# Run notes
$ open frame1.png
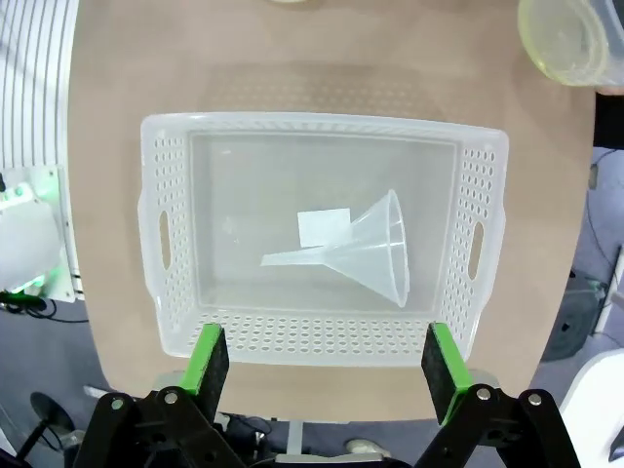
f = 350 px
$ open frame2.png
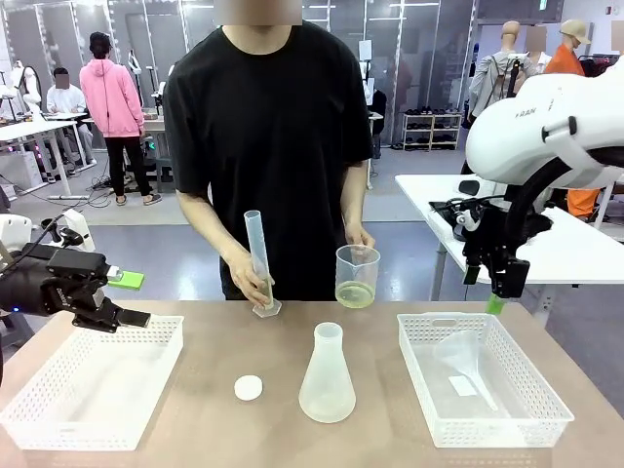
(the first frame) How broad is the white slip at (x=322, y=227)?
Close to 1.3 in.
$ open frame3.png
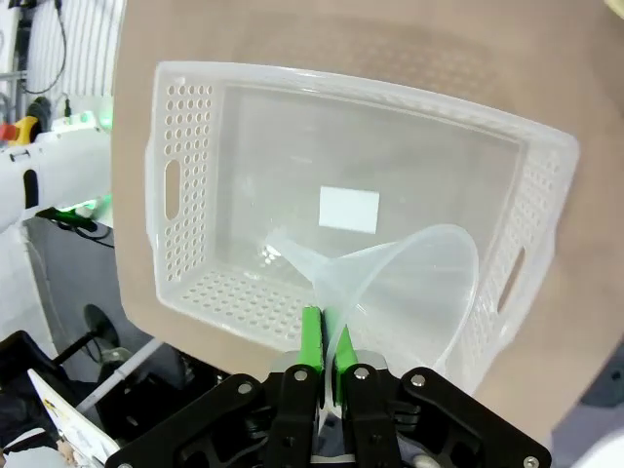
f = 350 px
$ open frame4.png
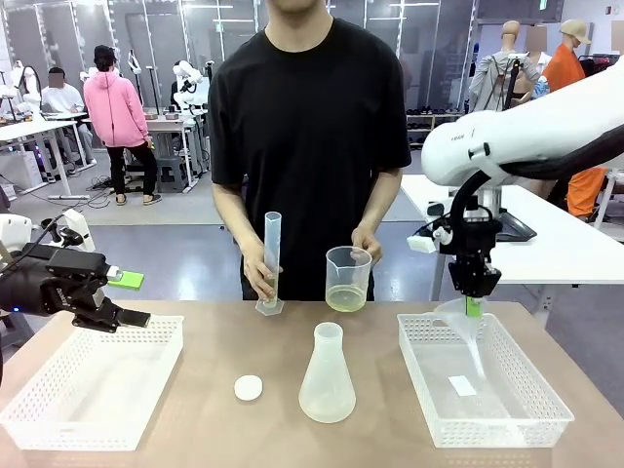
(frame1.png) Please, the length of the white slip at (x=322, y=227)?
It measures roughly 1.9 in.
